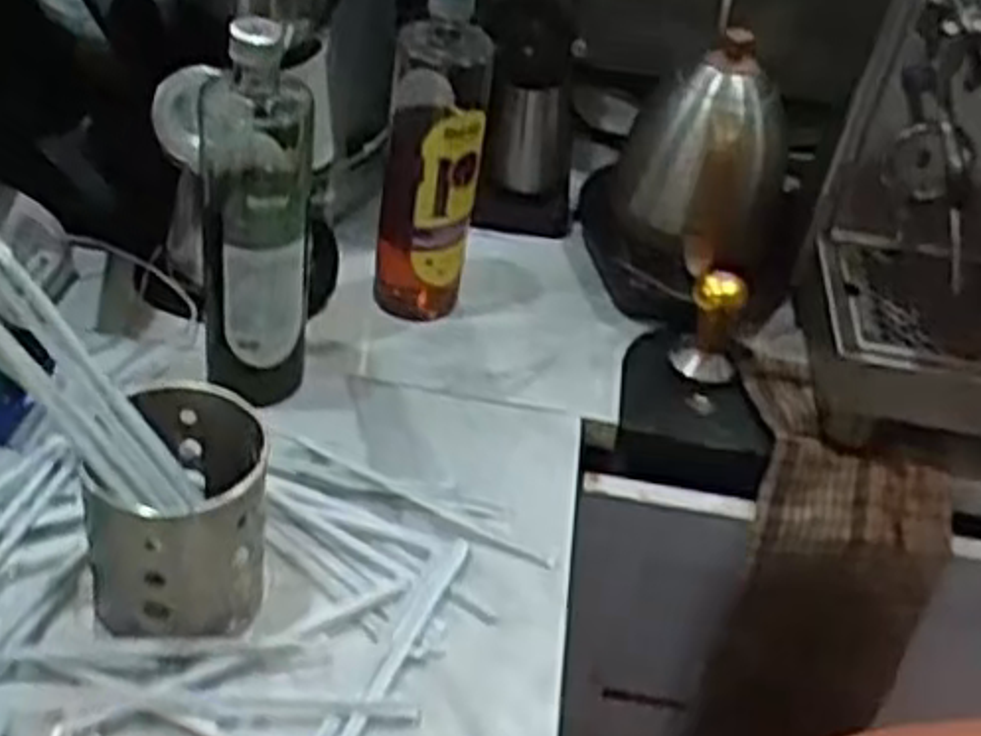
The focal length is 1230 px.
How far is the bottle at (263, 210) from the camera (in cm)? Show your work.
Edge pixels: (256, 17), (256, 406)
Physical span ≈ 25.7 cm
Span in the image = 406 − 17 = 389 px
Depth = focal length × physical span ÷ span in the image = 1230 × 25.7 ÷ 389 = 81.3 cm
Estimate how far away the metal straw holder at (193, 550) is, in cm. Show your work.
Edge pixels: (173, 382), (173, 637)
Physical span ≈ 14.6 cm
Span in the image = 637 − 382 = 255 px
Depth = focal length × physical span ÷ span in the image = 1230 × 14.6 ÷ 255 = 70.4 cm
